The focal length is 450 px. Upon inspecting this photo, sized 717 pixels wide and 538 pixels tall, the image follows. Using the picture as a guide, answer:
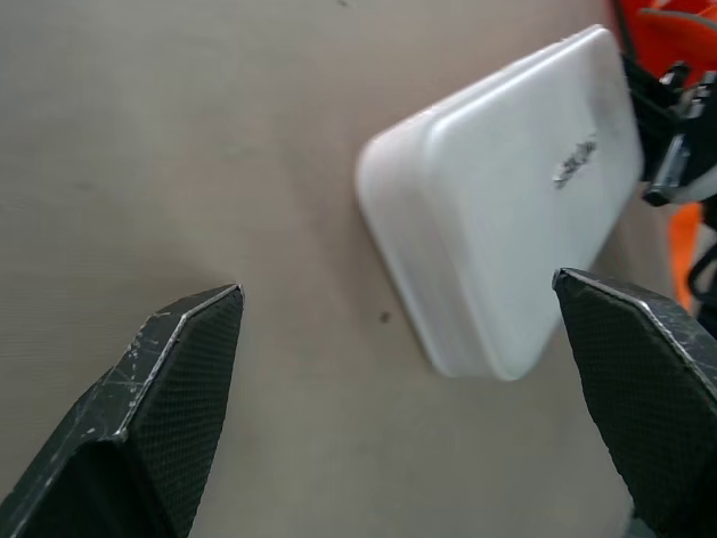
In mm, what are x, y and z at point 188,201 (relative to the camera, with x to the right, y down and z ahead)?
(-37, -15, 98)

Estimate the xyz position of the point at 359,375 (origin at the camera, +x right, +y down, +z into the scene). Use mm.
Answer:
(0, 31, 129)

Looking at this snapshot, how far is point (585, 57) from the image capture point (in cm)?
17.9

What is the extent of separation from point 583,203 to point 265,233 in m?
0.12

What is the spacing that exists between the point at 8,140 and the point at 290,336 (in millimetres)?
68

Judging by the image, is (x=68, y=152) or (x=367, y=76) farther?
(x=367, y=76)

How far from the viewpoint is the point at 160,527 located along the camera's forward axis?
0.06m

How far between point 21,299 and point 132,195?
0.03 meters

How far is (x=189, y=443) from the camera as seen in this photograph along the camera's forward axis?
6.9 cm

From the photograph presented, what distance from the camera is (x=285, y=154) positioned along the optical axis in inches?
4.57

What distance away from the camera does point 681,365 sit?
0.06 m

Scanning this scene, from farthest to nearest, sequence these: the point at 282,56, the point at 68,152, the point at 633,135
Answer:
the point at 633,135, the point at 282,56, the point at 68,152

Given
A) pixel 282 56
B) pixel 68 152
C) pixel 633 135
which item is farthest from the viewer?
pixel 633 135

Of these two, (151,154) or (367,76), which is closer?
(151,154)

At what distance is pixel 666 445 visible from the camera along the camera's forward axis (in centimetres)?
6.4

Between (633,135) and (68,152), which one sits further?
(633,135)

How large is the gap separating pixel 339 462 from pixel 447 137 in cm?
9.0

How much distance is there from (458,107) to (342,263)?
5.3cm

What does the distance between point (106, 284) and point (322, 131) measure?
6.8cm

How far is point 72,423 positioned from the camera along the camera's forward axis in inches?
2.23

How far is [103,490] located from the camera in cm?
5.5

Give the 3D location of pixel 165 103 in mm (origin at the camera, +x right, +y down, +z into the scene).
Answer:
(-42, -36, 97)

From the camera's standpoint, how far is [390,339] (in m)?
0.14
